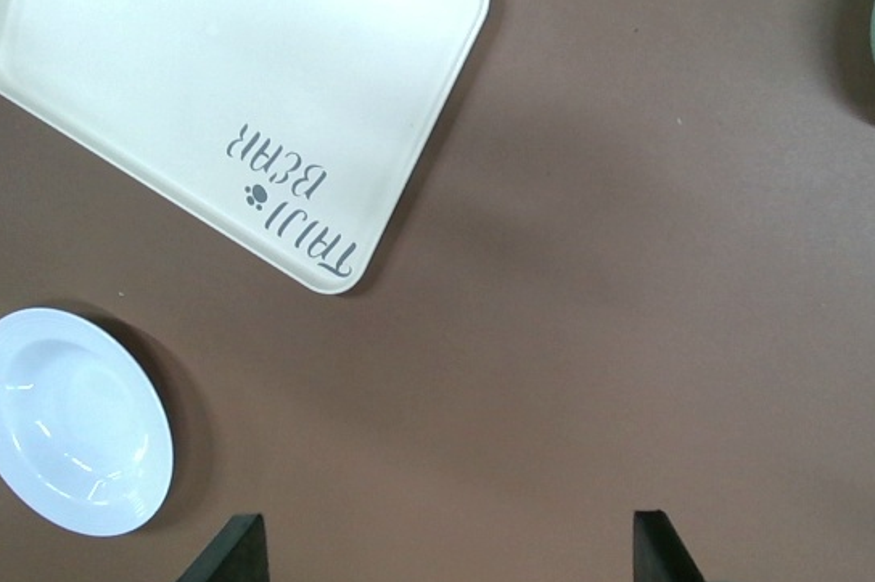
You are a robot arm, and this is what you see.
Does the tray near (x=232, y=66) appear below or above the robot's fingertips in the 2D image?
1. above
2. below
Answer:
1.
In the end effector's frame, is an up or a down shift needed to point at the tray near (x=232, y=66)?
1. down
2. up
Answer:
2.
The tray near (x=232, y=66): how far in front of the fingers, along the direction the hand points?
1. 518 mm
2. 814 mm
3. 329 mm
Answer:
3.
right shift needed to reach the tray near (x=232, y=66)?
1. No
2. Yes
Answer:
1.
